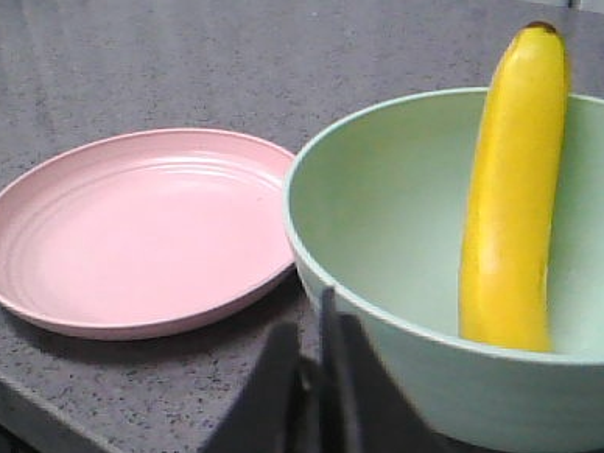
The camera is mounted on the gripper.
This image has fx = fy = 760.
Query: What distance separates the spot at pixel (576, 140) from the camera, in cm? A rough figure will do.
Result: about 39 cm
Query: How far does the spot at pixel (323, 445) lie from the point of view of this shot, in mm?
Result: about 101 mm
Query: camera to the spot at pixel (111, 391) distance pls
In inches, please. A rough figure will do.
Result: about 14 in
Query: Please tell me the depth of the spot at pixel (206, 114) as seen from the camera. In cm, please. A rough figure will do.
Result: about 60 cm
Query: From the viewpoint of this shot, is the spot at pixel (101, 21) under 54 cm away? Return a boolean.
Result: false
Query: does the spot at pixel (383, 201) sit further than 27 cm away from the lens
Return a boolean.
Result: true
